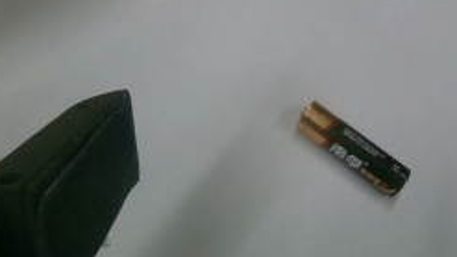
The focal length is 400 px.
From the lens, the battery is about 0.17 m away.
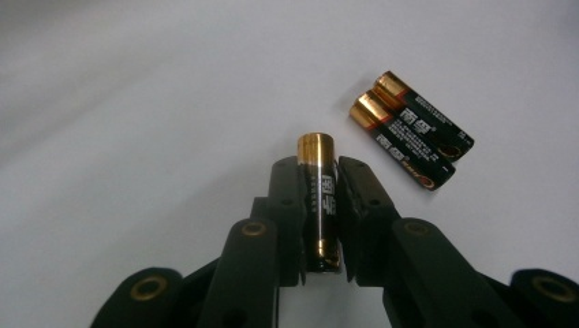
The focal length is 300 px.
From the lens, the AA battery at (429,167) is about 0.12 m away.
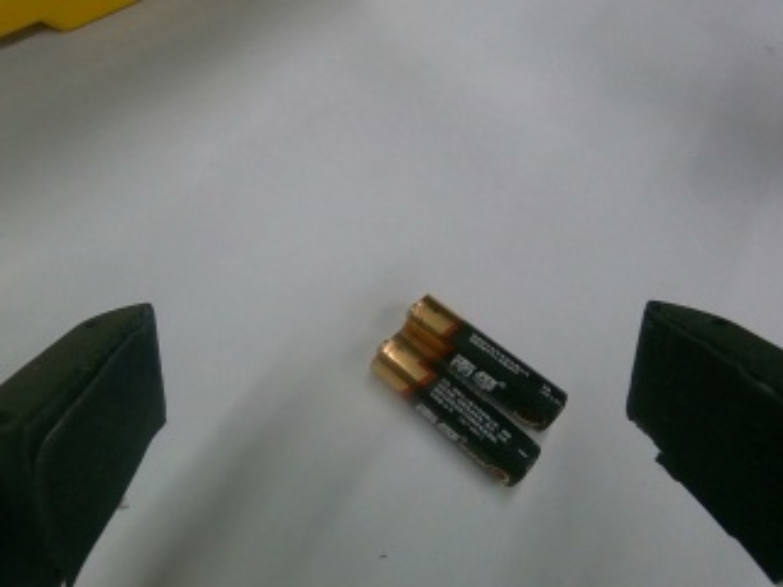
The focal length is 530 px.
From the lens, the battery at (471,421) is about 0.14 m away.
